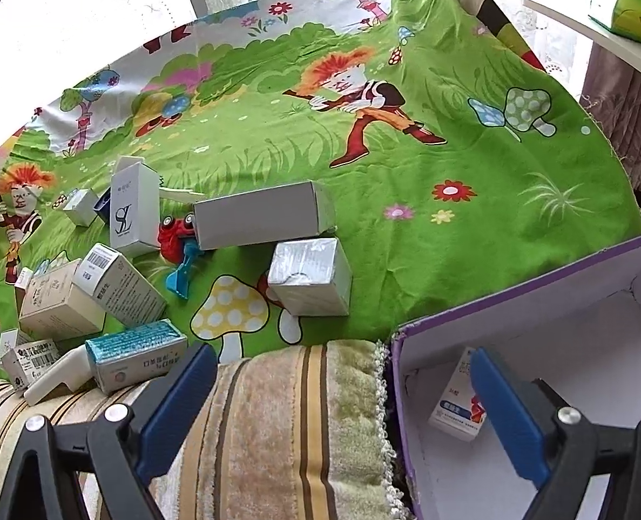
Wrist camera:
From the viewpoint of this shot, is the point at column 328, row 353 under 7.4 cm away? No
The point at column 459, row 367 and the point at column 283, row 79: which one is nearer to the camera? Going with the point at column 459, row 367.
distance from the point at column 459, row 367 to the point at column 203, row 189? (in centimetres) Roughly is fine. approx 30 cm
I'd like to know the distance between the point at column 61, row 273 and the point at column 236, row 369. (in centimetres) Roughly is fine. 22 cm or so.
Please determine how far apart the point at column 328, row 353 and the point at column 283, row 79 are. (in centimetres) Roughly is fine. Somewhere around 42 cm.
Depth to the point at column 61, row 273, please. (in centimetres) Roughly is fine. Roughly 24 cm.
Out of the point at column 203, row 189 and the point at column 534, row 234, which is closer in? The point at column 534, row 234 is nearer.
